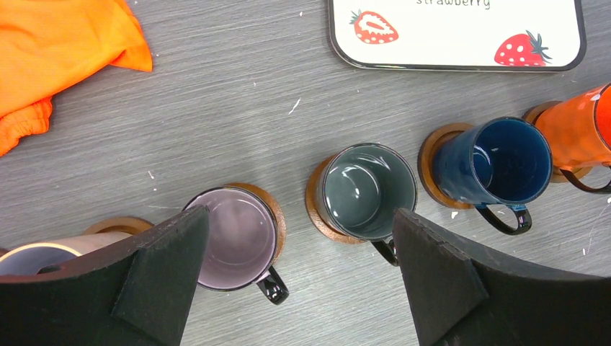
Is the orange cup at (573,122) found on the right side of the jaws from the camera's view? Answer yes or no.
yes
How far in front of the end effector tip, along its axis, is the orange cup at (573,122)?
approx. 0.184 m
